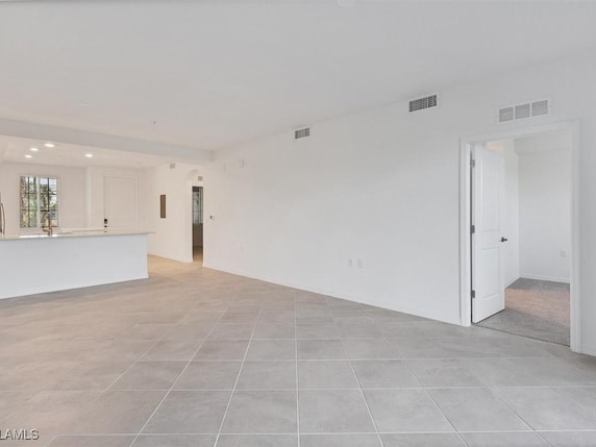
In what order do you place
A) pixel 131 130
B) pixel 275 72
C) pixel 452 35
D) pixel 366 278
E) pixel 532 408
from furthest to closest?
1. pixel 131 130
2. pixel 366 278
3. pixel 275 72
4. pixel 452 35
5. pixel 532 408

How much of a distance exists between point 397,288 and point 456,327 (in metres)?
0.85

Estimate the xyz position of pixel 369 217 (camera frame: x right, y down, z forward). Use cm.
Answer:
(102, -9, 450)

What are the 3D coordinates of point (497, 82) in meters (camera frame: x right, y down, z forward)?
(2.14, -1.51, 3.36)

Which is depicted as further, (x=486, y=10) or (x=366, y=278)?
(x=366, y=278)

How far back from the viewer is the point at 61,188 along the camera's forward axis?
886 cm

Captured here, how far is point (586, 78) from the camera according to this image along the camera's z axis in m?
2.87

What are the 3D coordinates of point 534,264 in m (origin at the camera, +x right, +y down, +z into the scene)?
(4.88, 0.84, 6.48)

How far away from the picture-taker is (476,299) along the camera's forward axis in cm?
375

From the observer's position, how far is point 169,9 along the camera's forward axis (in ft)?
7.41

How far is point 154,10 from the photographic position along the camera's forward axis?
7.46 ft

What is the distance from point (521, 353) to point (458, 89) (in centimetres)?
287

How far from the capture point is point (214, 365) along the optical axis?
2706 mm

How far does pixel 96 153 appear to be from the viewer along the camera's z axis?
6.91 m

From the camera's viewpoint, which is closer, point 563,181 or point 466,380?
point 466,380

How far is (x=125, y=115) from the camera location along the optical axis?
4657mm

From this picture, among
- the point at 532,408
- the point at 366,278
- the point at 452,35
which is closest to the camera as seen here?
the point at 532,408

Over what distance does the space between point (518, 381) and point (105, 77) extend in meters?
4.77

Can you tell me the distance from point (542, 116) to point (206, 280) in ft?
18.5

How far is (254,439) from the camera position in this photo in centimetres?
181

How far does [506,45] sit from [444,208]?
1.72m

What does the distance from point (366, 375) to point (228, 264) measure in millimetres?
4986

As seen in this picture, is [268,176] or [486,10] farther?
[268,176]
